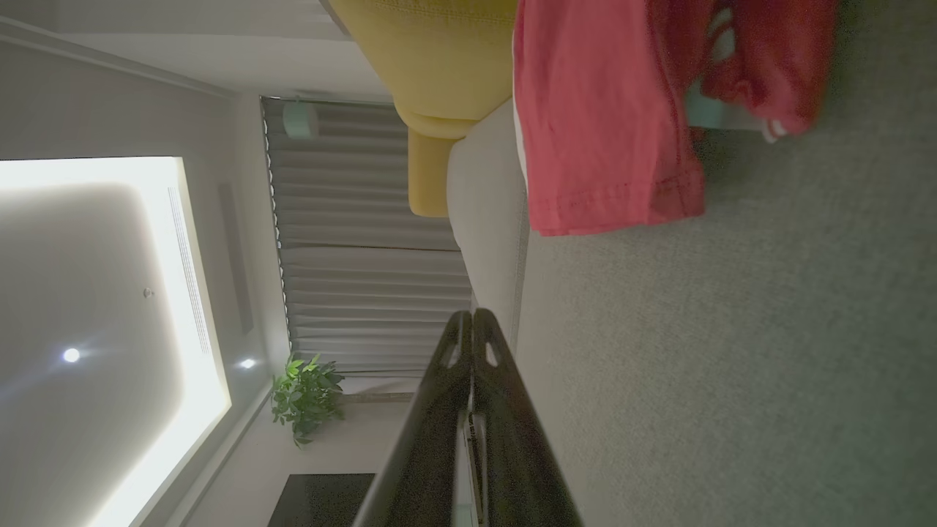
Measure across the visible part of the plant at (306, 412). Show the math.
Actual size ≈ 76.4 cm
Opposite edges: (306, 444), (308, 362)
Size in pixels = √((308 - 306)² + (444 - 362)²) = 82 px
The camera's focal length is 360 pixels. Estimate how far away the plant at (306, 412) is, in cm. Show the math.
Distance from the camera = focal length · actual size / size in pixels = 360 · 76.4 / 82 = 335.4 cm
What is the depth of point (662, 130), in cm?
12.6
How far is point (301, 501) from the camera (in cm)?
274.2
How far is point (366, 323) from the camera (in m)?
4.147
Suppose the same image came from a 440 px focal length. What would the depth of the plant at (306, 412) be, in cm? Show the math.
Distance from the camera = focal length · actual size / size in pixels = 440 · 76.4 / 82 = 410.0 cm
